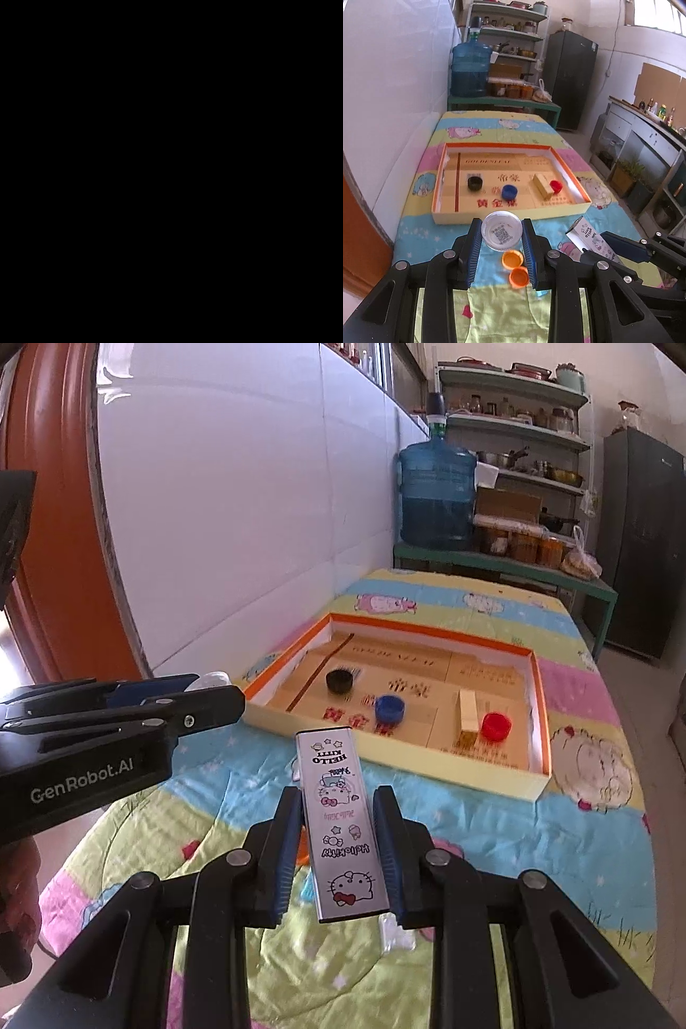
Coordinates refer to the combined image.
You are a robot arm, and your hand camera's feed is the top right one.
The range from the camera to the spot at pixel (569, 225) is 29 centimeters.
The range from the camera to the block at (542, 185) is 34 centimeters.
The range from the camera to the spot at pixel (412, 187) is 29 centimeters.
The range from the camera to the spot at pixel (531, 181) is 37 centimeters.
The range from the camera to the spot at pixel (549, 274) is 7 centimeters.
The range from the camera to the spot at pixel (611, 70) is 166 centimeters.
